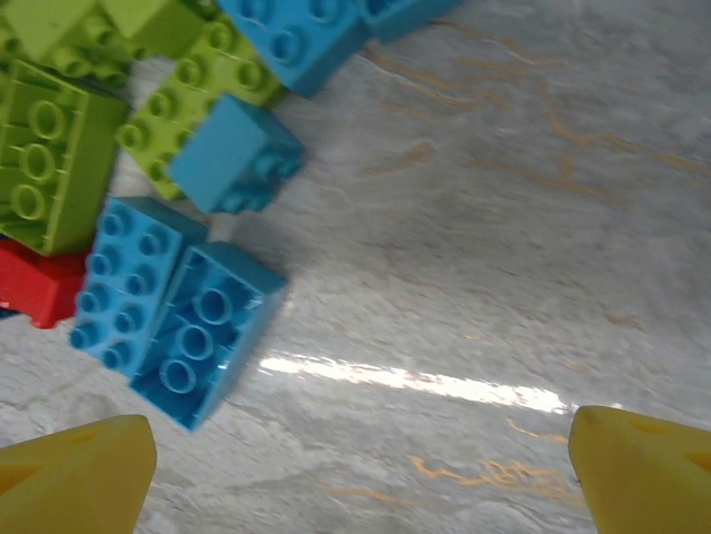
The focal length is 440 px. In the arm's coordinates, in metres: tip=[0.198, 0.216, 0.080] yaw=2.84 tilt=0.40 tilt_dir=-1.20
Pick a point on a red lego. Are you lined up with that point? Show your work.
Red lego: at (40, 286)
Spot straight below the gripper: (408, 339)
Offset right in the picture ≈ -0.126 m
Offset up in the picture ≈ 0.022 m
Picture right, in the arm's axes = (cos(yaw), sin(yaw)) = (cos(2.84), sin(2.84)) = (-0.955, 0.297)
Picture up, in the arm's axes = (-sin(yaw), cos(yaw)) = (-0.297, -0.955)
Move = offset right × picture right + offset up × picture up = -0.126 × (-0.955, 0.297) + 0.022 × (-0.297, -0.955) = (0.114, -0.058) m
Target = tip + move = (0.198, 0.216) + (0.114, -0.058) = (0.312, 0.158) m
Length of the move = √(0.114² + (-0.058)²) = 0.128 m
Lined up (within 0.02 m)? 0.128 ≥ 0.02, so no
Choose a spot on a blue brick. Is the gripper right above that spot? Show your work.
Blue brick: at (223, 297)
Spot straight below the gripper: (408, 339)
Offset right in the picture ≈ -0.060 m
Offset up in the picture ≈ 0.018 m
Picture right, in the arm's axes = (cos(yaw), sin(yaw)) = (cos(2.84), sin(2.84)) = (-0.955, 0.297)
Picture up, in the arm's axes = (-sin(yaw), cos(yaw)) = (-0.297, -0.955)
Move = offset right × picture right + offset up × picture up = -0.060 × (-0.955, 0.297) + 0.018 × (-0.297, -0.955) = (0.052, -0.035) m
Target = tip + move = (0.198, 0.216) + (0.052, -0.035) = (0.250, 0.181) m
Length of the move = √(0.052² + (-0.035)²) = 0.063 m
Lined up (within 0.02 m)? 0.063 ≥ 0.02, so no
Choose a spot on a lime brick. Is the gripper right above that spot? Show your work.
Lime brick: at (58, 147)
Spot straight below the gripper: (408, 339)
Offset right in the picture ≈ -0.125 m
Offset up in the picture ≈ 0.073 m
Picture right, in the arm's axes = (cos(yaw), sin(yaw)) = (cos(2.84), sin(2.84)) = (-0.955, 0.297)
Picture up, in the arm's axes = (-sin(yaw), cos(yaw)) = (-0.297, -0.955)
Move = offset right × picture right + offset up × picture up = -0.125 × (-0.955, 0.297) + 0.073 × (-0.297, -0.955) = (0.098, -0.107) m
Target = tip + move = (0.198, 0.216) + (0.098, -0.107) = (0.296, 0.109) m
Length of the move = √(0.098² + (-0.107)²) = 0.145 m
Lined up (within 0.02 m)? 0.145 ≥ 0.02, so no
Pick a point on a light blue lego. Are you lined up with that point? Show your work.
Light blue lego: at (230, 169)
Spot straight below the gripper: (408, 339)
Offset right in the picture ≈ -0.048 m
Offset up in the picture ≈ 0.059 m
Picture right, in the arm's axes = (cos(yaw), sin(yaw)) = (cos(2.84), sin(2.84)) = (-0.955, 0.297)
Picture up, in the arm's axes = (-sin(yaw), cos(yaw)) = (-0.297, -0.955)
Move = offset right × picture right + offset up × picture up = -0.048 × (-0.955, 0.297) + 0.059 × (-0.297, -0.955) = (0.028, -0.071) m
Target = tip + move = (0.198, 0.216) + (0.028, -0.071) = (0.226, 0.145) m
Length of the move = √(0.028² + (-0.071)²) = 0.076 m
Lined up (within 0.02 m)? 0.076 ≥ 0.02, so no
